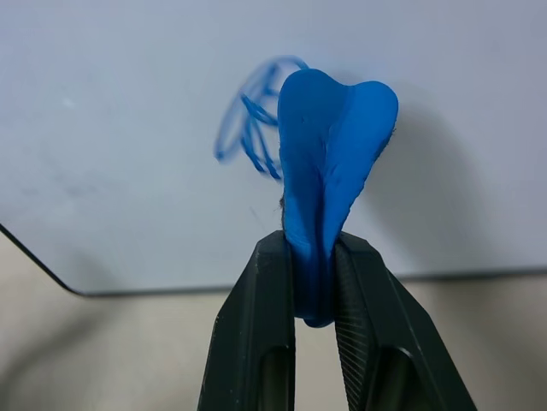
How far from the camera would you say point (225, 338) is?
About 6.2 cm.
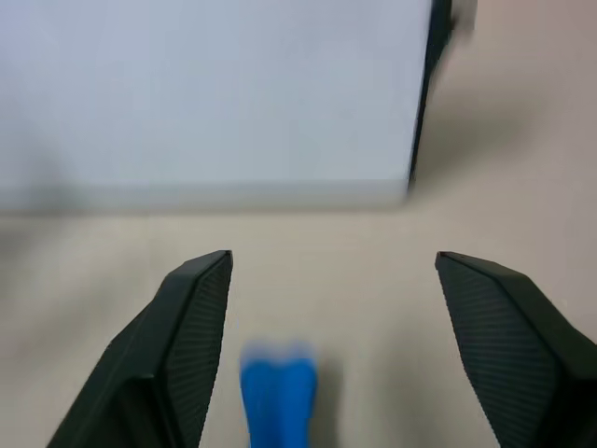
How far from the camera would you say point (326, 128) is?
About 21.6 cm.
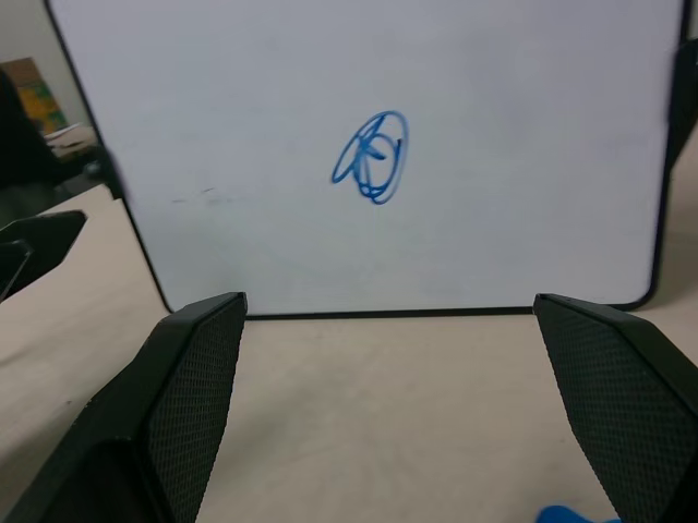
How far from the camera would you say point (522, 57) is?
About 18.2 cm.
